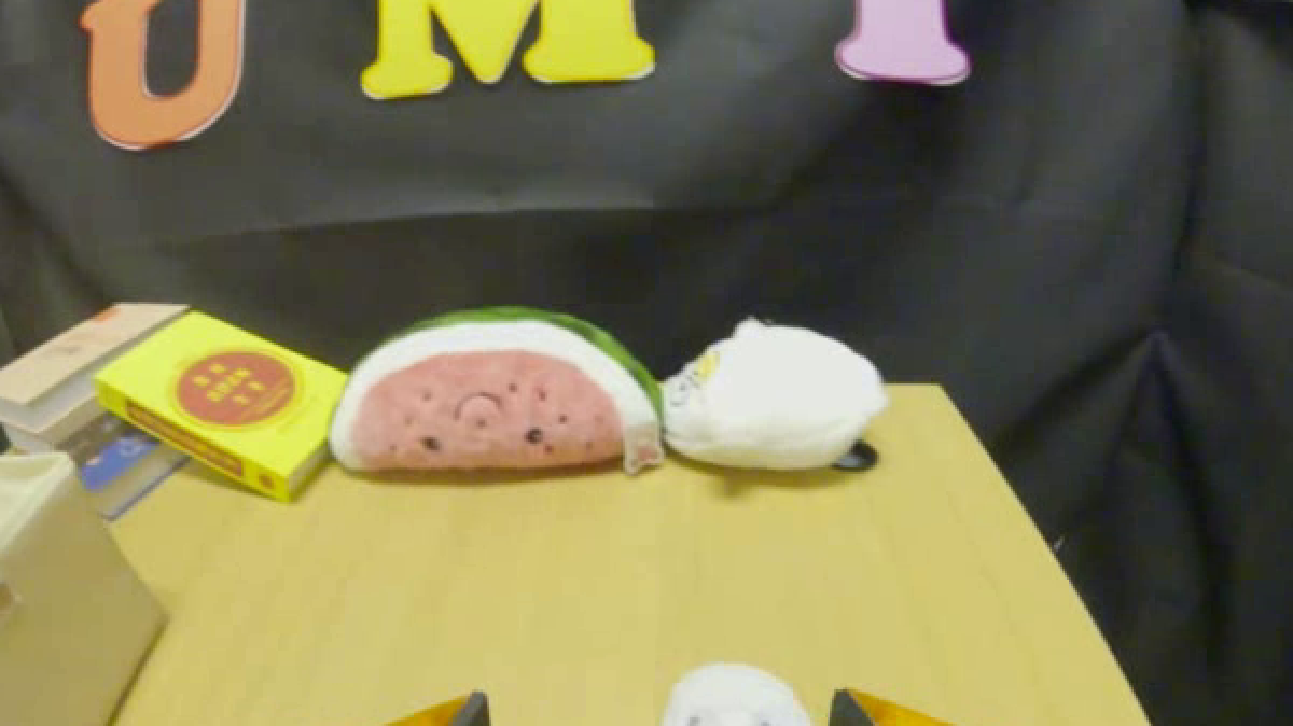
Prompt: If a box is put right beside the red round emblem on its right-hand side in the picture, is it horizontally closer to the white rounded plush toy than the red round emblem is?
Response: Yes

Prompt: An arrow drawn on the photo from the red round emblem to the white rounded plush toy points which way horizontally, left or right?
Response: Right

